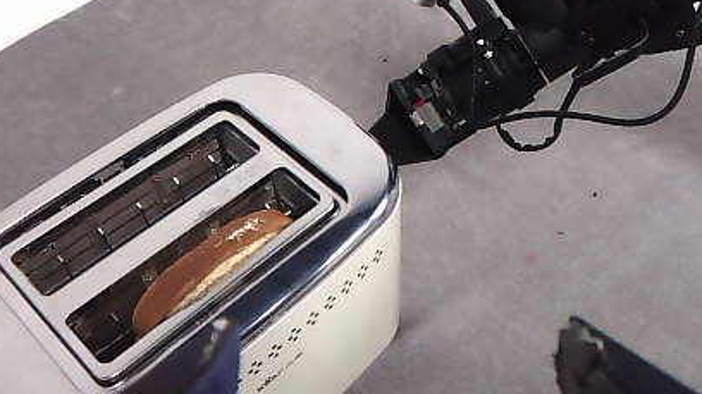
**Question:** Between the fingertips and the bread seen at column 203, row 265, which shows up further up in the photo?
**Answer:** the bread seen at column 203, row 265

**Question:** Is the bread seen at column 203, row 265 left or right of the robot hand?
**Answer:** left

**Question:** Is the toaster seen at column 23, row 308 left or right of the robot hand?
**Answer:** left

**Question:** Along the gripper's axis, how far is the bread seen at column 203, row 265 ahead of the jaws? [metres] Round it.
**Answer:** 0.25 m

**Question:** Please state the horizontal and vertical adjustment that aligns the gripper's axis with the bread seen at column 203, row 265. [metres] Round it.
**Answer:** 0.10 m left, 0.11 m down

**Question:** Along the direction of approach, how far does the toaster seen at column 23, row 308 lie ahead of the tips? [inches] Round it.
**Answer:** 9 in

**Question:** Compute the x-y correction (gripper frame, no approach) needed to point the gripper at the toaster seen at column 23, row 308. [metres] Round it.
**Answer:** 0.19 m left, 0.12 m down

